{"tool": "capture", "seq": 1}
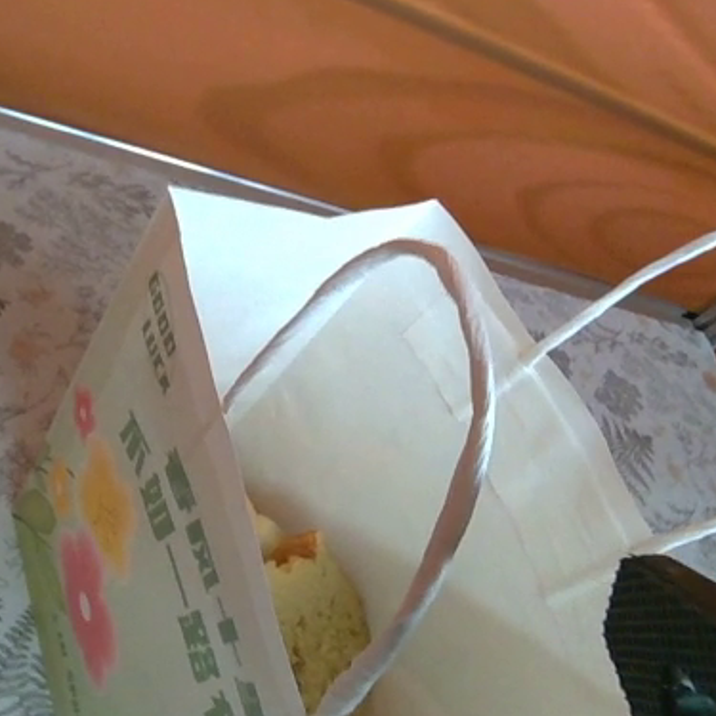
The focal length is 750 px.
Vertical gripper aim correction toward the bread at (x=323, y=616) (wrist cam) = Down.
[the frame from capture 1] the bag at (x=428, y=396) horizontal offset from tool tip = 0.06 metres right.
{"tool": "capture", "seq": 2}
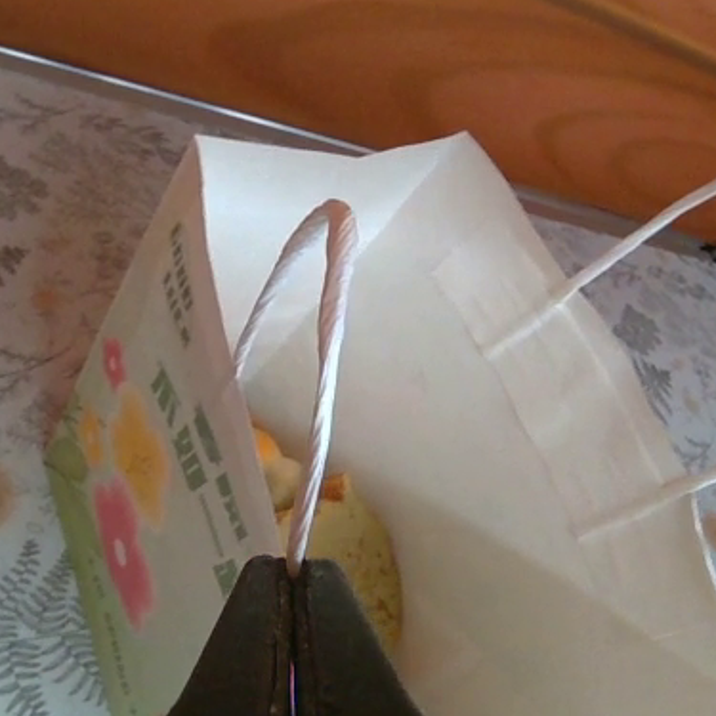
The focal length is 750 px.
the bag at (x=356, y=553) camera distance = 0.35 metres.
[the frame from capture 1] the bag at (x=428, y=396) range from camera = 0.30 metres.
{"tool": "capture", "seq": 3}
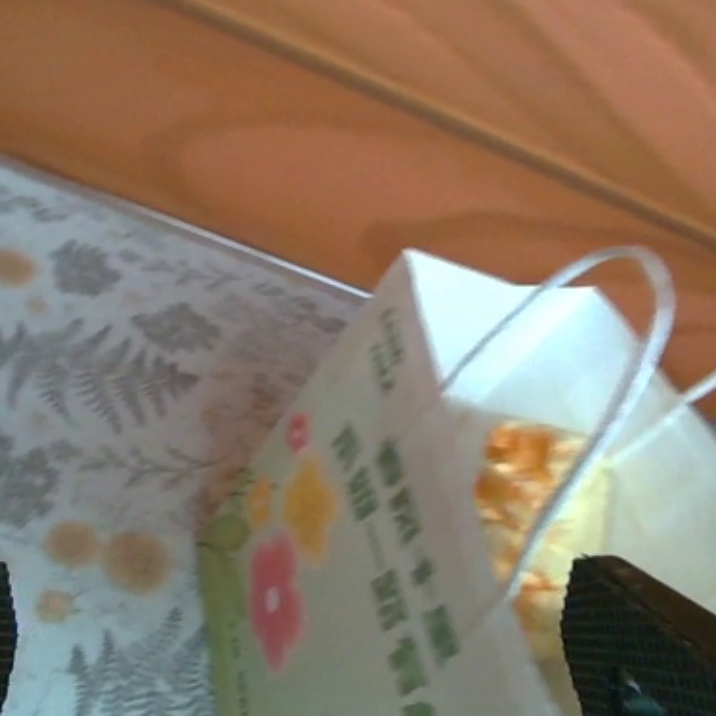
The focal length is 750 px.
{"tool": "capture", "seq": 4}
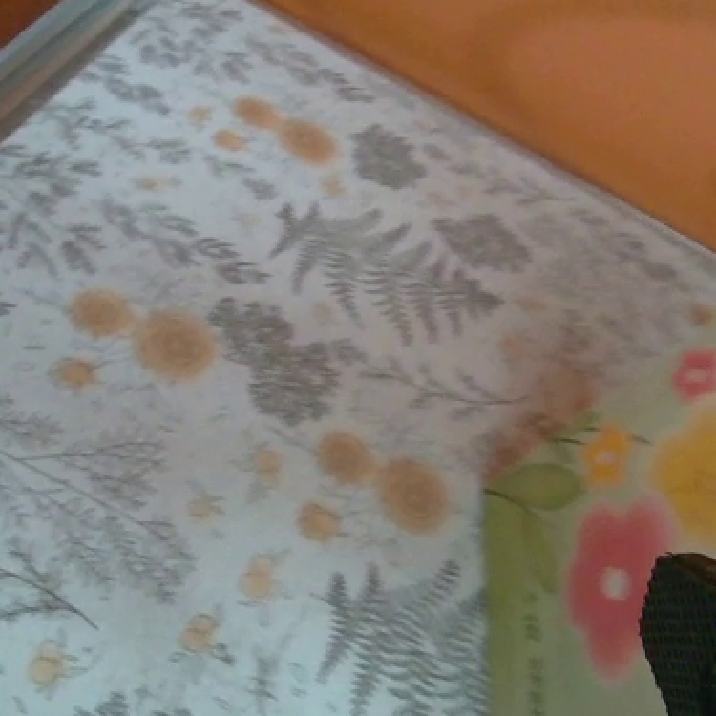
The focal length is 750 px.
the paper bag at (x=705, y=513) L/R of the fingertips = Right.
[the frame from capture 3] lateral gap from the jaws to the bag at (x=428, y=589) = 0.05 metres right.
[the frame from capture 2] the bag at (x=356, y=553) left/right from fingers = 0.03 metres right.
